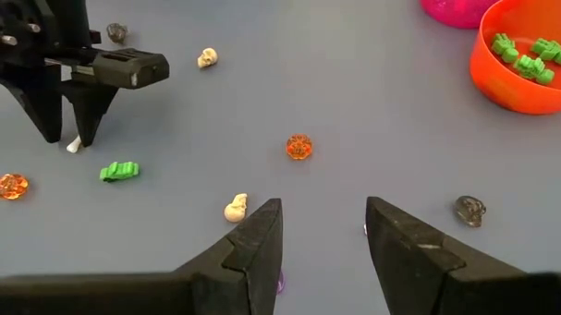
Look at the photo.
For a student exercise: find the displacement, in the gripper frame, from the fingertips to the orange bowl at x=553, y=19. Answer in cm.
right by 23.8; up by 8.6; forward by 22.3

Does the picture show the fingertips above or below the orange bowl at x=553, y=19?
below

